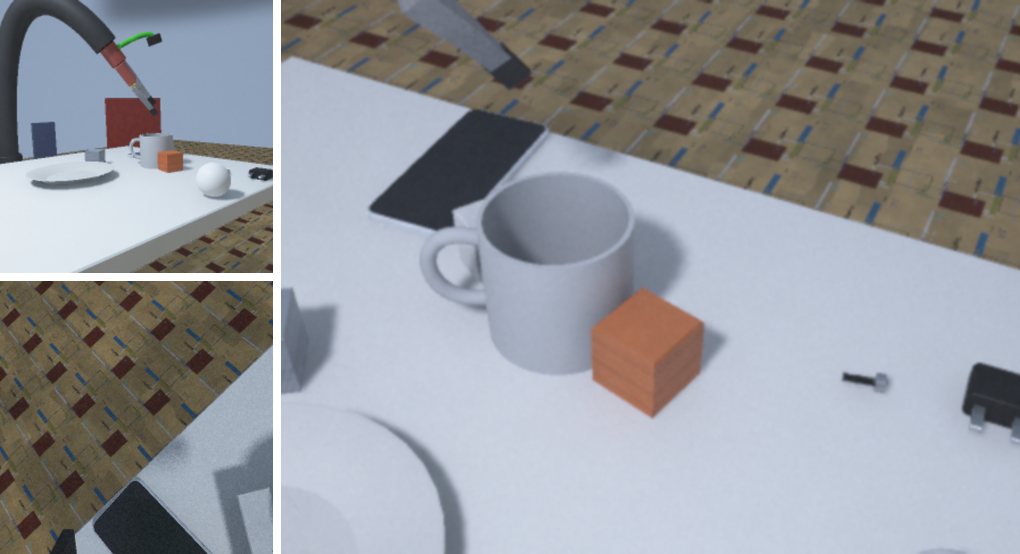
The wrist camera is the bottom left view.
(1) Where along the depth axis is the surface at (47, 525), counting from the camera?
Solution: About 112.2 cm.
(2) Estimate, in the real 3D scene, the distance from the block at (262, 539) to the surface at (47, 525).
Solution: roughly 99.4 cm
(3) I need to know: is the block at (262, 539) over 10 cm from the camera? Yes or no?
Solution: Yes
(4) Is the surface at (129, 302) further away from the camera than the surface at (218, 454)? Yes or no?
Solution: Yes
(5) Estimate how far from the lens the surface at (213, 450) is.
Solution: It's roughly 33.1 cm from the lens.
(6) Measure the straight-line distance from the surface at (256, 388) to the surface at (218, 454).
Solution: About 8.2 cm.
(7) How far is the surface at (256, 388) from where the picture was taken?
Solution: The surface at (256, 388) sits about 33.4 cm away.
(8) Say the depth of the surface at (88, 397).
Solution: Roughly 122.4 cm from the viewpoint.
